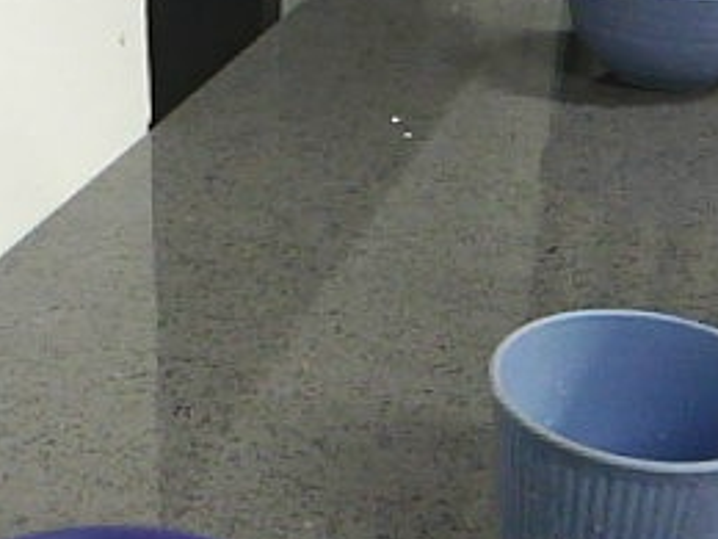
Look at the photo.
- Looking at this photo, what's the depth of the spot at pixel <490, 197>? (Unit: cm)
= 75.2
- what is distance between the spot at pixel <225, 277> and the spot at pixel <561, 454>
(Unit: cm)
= 31.5
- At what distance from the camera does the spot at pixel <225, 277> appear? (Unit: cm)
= 65.4
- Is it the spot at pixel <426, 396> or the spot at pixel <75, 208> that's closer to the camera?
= spot at pixel <426, 396>
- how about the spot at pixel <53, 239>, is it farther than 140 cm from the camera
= Nope.
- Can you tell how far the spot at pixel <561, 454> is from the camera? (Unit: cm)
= 36.6
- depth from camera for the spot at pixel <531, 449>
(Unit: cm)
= 37.2
